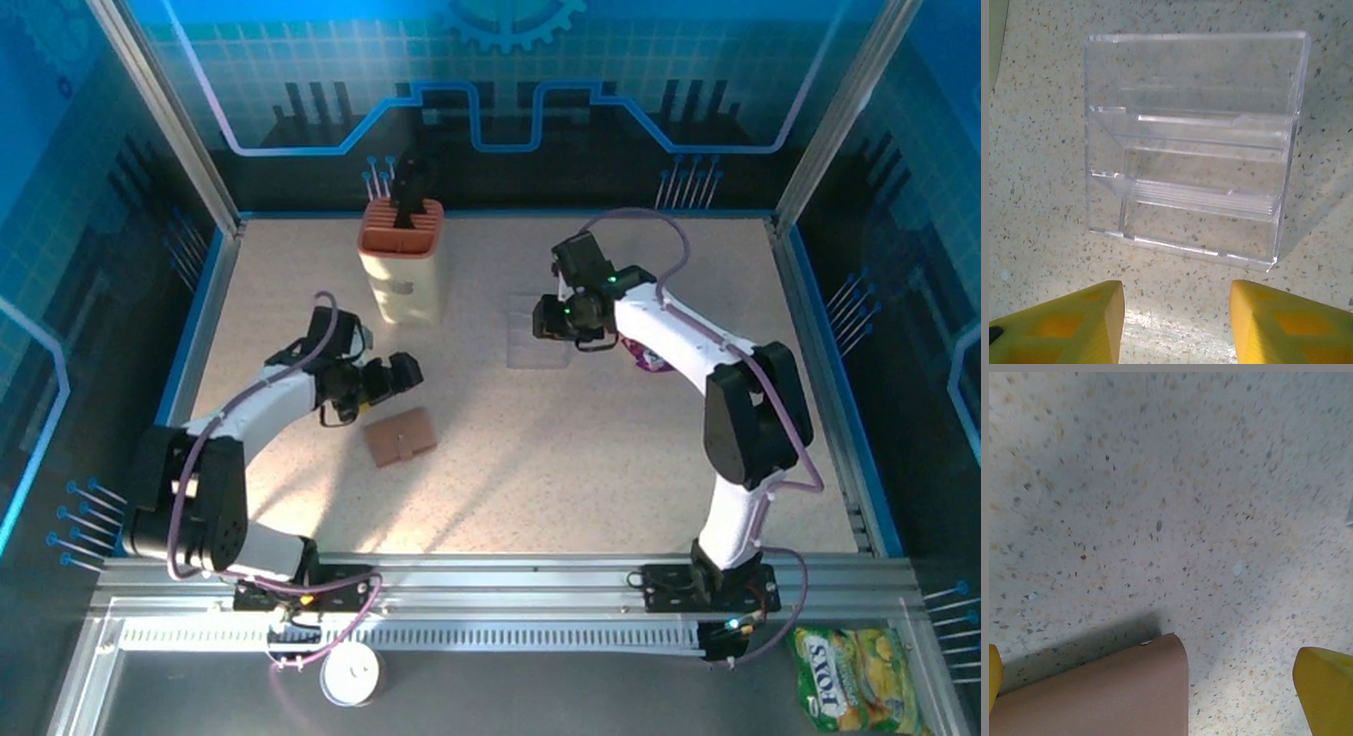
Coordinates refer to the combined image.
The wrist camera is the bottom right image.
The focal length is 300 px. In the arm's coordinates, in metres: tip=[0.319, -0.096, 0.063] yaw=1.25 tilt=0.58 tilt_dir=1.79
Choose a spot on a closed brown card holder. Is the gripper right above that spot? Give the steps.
Closed brown card holder: at (1104, 694)
Spot straight below the gripper: (1089, 607)
Gap right in the picture ≈ 0.000 m
Gap up in the picture ≈ -0.036 m
Picture right, in the arm's axes = (cos(yaw), sin(yaw)) = (cos(1.25), sin(1.25)) = (0.315, 0.949)
Picture up, in the arm's axes = (-sin(yaw), cos(yaw)) = (-0.949, 0.315)
Move = gap right × picture right + gap up × picture up = 0.000 × (0.315, 0.949) + (-0.036) × (-0.949, 0.315) = (0.034, -0.011) m
Goal = tip + move = (0.319, -0.096) + (0.034, -0.011) = (0.353, -0.107) m
Length of the move = √(0.034² + (-0.011)²) = 0.036 m
Lined up (within 0.02 m)? 0.036 ≥ 0.02, so no
